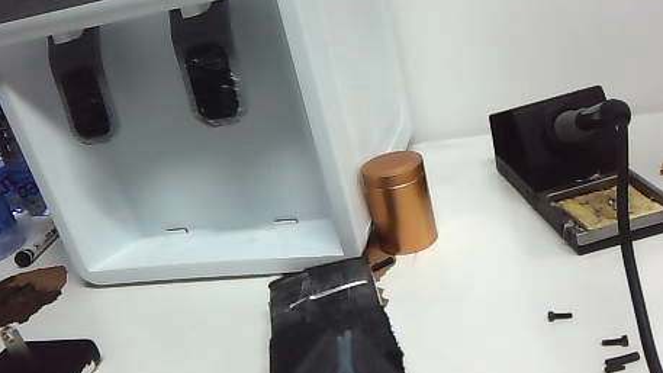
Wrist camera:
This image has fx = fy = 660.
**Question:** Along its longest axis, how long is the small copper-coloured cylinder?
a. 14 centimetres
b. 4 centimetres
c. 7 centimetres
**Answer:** c

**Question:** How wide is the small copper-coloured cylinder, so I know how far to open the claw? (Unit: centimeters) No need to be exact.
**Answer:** 4 centimetres.

